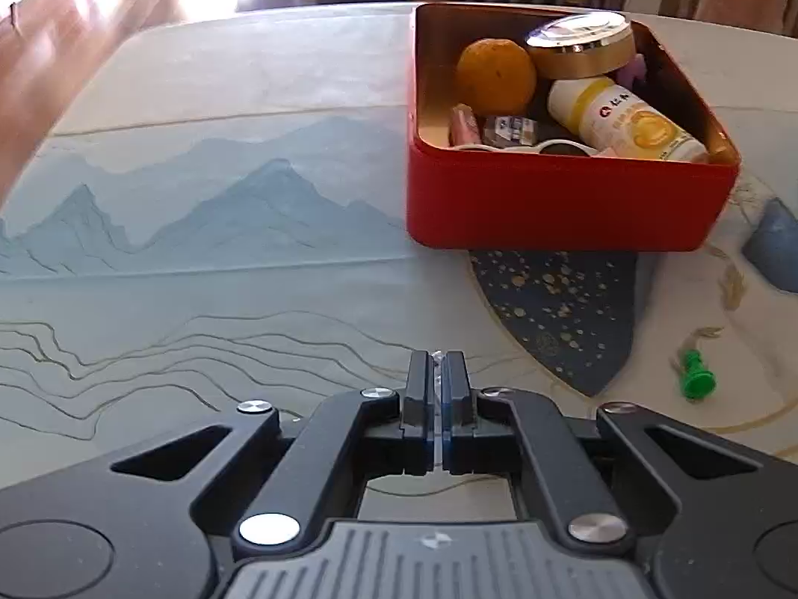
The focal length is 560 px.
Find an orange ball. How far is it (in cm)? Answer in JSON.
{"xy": [497, 75], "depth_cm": 33.7}
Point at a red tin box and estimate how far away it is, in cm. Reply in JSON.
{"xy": [468, 200], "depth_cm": 27.3}
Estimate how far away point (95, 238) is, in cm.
28.3
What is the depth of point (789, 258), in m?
0.307
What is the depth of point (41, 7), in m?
2.379
